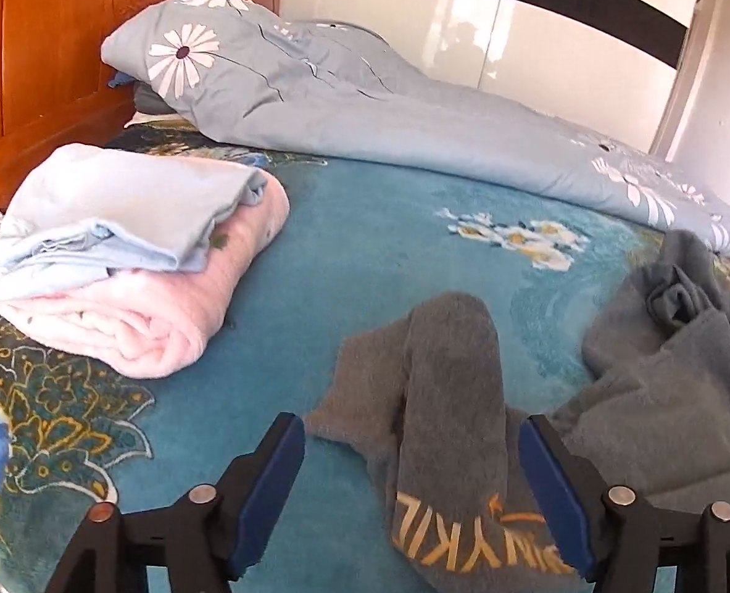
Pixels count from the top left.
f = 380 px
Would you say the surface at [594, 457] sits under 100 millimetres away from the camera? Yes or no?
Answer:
No.
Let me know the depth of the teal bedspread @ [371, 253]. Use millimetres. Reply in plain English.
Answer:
The z-distance from the camera to the teal bedspread @ [371, 253] is 397 millimetres.
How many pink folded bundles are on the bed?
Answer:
There is one pink folded bundle on the bed.
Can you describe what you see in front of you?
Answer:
I'm looking over a bed with a teal patterned cover, and a grey-blue duvet with white daisies lies along the far side. A pink bundle with a pale blue cloth on top sits on the left, and dark grey fabric with yellow-orange lettering lies crumpled in front of my gripper. There is reddish-brown wood at the upper left and a glossy white surface behind the bed.
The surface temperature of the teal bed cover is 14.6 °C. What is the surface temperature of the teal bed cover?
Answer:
The teal bed cover's surface temperature is 14.6 °C.
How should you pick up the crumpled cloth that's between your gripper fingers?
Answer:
Pinch a raised fold and lift gently.
